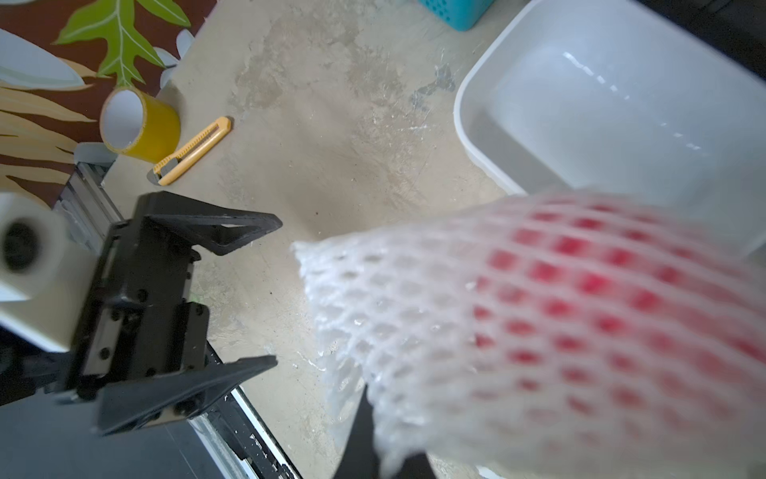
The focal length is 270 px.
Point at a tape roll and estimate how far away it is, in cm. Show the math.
Position in the image: (139, 127)
Endpoints: (127, 155), (152, 97)
Size in pixels = √((152 − 127)² + (155 − 97)²) = 63 px
Actual size ≈ 8.4 cm
Depth = focal length × actual size / size in pixels = 270 × 8.4 / 63 = 36.0 cm
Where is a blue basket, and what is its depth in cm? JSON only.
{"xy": [453, 17], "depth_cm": 28.8}
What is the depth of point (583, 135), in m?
0.278
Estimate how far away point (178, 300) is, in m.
0.195
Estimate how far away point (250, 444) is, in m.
0.362
